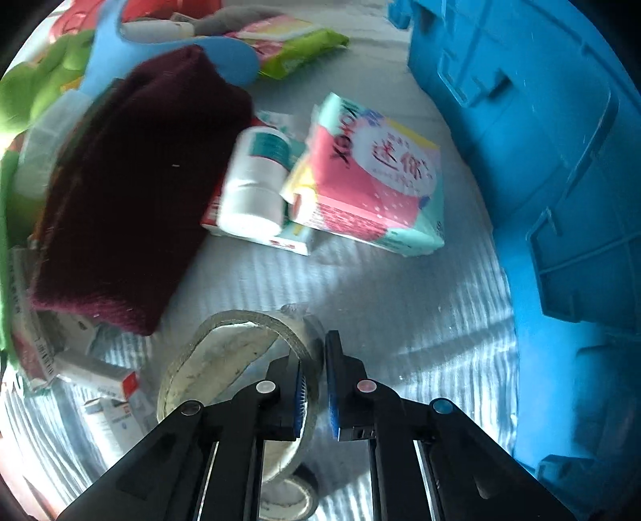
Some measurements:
The striped bedcover at pixel x=360, y=288 has a depth from the camera of 155 mm.
The camera sees pixel x=141, y=278 at a depth of 133 mm.
Pixel x=510, y=356 sits 136 mm from the camera.
The distance between the lens and pixel x=136, y=365 is 149 mm.
Of the pair pixel x=388, y=407 and pixel x=349, y=285, the one farther out is pixel x=349, y=285.
Pixel x=452, y=280 sits 152 mm from the camera.
